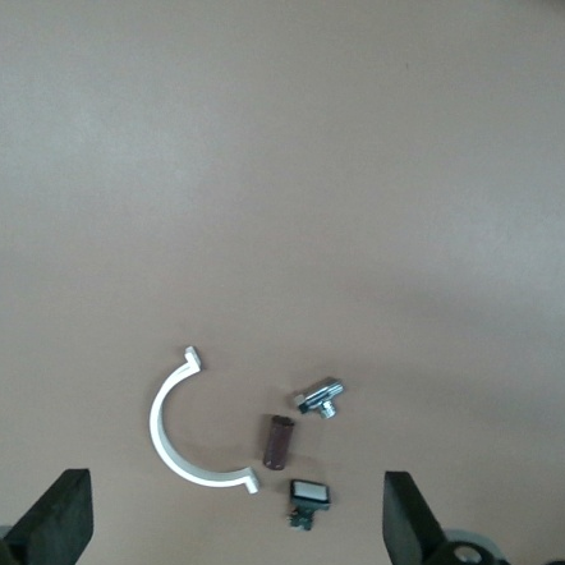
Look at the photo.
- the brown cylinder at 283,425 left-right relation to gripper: Right.
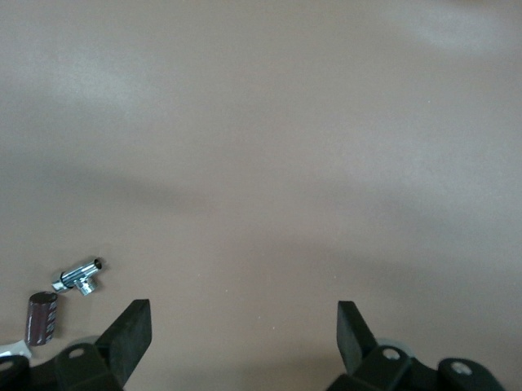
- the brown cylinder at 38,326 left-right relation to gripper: Left.
